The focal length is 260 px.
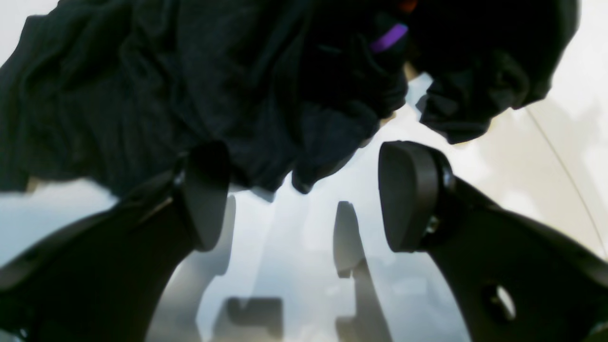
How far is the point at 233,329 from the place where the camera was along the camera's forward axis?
0.134 metres

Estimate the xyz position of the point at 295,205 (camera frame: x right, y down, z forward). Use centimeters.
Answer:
(-0.8, 1.9, 15.0)

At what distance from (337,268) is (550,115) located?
186 mm

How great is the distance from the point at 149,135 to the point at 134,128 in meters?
0.011

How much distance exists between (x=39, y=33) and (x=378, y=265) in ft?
0.771

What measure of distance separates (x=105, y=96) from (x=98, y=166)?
0.042 m

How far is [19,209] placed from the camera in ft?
0.427

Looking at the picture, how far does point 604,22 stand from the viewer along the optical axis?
7.93 inches

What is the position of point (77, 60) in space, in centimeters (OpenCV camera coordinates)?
(-13.0, -6.4, 14.2)

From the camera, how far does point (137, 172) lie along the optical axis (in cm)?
14.1

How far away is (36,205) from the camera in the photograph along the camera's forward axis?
0.132 meters

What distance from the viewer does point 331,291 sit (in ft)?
0.469

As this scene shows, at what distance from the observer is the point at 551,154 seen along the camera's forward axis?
0.574ft

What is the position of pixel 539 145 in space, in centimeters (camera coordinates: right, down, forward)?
(15.8, -2.0, 17.5)

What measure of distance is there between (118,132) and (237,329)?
127mm

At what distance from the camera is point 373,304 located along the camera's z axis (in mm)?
144

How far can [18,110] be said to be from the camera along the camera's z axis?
0.443ft
